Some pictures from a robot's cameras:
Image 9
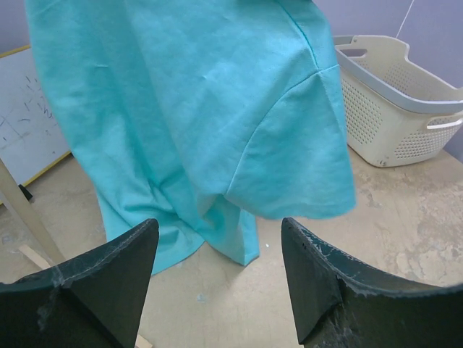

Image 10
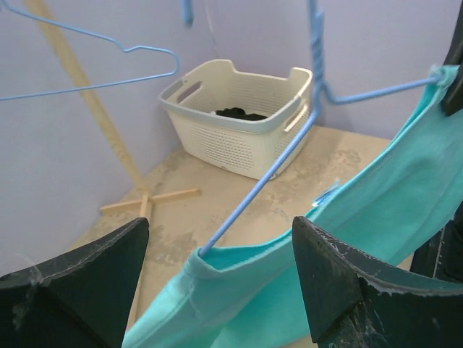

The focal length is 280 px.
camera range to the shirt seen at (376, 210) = 25 cm
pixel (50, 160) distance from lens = 63 cm
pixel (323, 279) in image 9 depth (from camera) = 8 cm
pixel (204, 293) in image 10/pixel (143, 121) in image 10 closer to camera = pixel (204, 293) in image 10
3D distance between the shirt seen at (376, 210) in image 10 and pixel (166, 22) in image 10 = 77 cm
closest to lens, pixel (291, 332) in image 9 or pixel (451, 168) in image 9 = pixel (291, 332) in image 9
